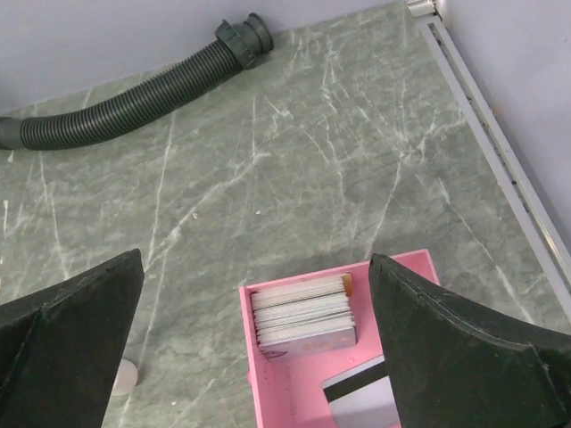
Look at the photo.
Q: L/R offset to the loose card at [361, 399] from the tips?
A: 9.3cm to the right.
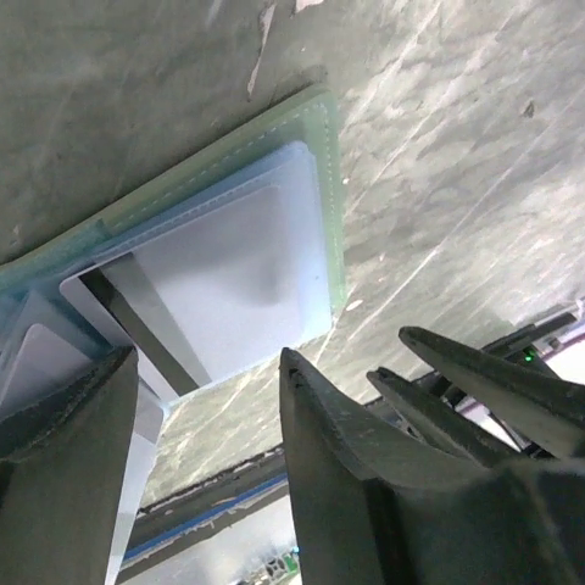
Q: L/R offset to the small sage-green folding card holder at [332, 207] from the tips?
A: 3.7cm to the right.
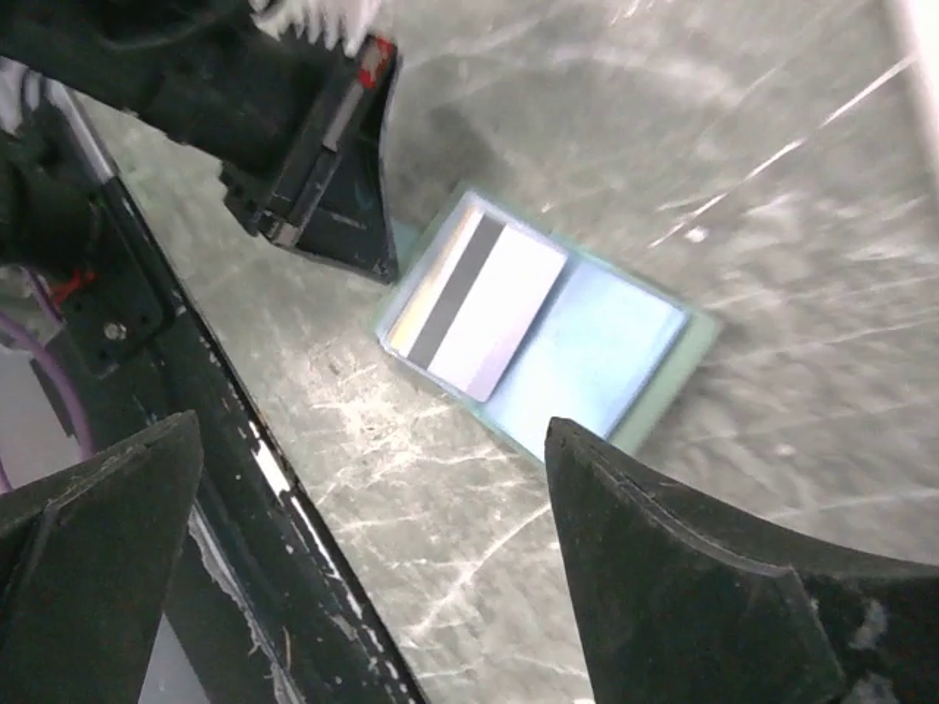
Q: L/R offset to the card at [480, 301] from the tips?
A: 5.0cm to the right.
